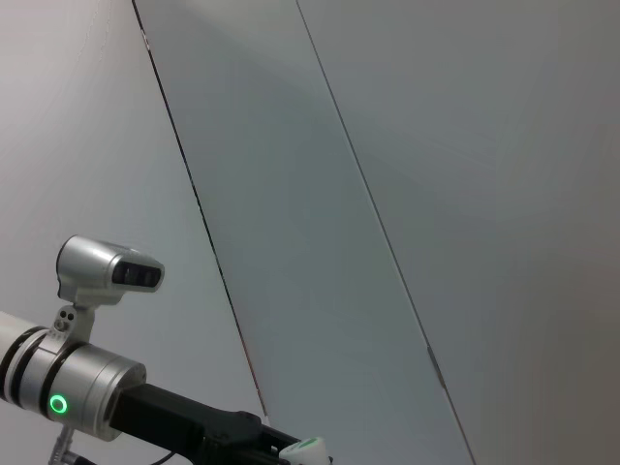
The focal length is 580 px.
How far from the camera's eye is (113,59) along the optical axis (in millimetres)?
1045

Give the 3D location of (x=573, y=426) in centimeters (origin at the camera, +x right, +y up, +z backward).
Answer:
(24.0, -18.0, -55.2)

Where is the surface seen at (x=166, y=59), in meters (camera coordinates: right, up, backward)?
(-0.273, 0.317, -1.073)

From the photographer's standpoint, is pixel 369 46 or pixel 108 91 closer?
pixel 369 46

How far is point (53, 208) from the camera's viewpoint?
2.904ft

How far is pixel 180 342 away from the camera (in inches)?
36.61

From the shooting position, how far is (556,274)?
544 millimetres

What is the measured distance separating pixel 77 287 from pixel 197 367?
0.471 m

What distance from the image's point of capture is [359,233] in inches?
29.09

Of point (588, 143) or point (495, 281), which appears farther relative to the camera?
point (495, 281)

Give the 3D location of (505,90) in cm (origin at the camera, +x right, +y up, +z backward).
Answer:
(17.9, 13.6, -56.0)

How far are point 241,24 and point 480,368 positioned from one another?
0.594m

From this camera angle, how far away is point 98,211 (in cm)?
92.5

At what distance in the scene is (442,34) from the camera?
1.992 ft

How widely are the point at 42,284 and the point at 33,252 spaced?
4.9 centimetres

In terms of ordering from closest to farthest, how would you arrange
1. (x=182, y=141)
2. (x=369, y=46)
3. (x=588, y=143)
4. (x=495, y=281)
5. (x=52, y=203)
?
1. (x=588, y=143)
2. (x=495, y=281)
3. (x=369, y=46)
4. (x=52, y=203)
5. (x=182, y=141)

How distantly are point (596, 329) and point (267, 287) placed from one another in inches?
20.02

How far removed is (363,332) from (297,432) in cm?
24.6

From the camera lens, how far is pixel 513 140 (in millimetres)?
560

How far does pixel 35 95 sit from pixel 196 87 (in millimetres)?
250

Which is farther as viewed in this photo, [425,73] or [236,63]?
[236,63]

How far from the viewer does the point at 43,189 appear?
886mm

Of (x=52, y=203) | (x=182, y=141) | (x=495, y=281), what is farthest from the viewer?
(x=182, y=141)
